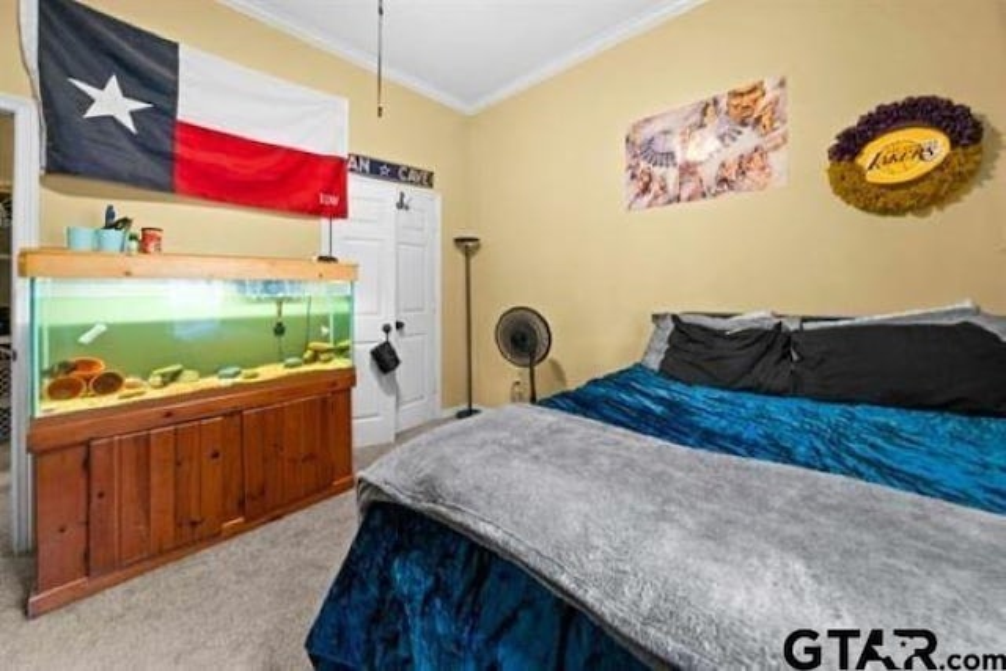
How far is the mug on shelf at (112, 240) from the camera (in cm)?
196.8
